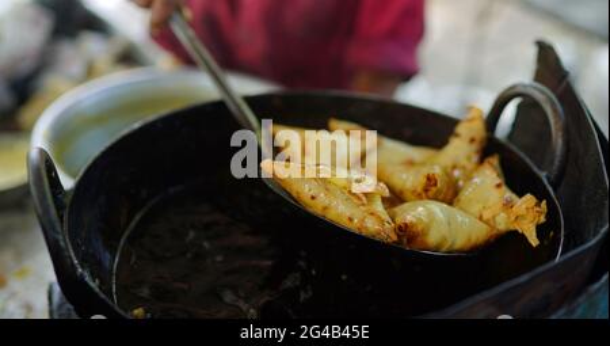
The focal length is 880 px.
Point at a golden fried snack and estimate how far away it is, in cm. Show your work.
Pixel: (336, 200)
Opposite edges: (260, 164), (393, 228)
Size in pixels = sqrt((393 - 260)^2 + (228 - 164)^2) = 148 px
Actual size ≈ 10.0 cm
Distance from the camera = focal length * actual size / size in pixels = 880 * 10.0 / 148 = 59.5 cm
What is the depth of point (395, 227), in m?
0.592
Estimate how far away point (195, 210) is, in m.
0.728
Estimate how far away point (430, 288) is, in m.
0.627
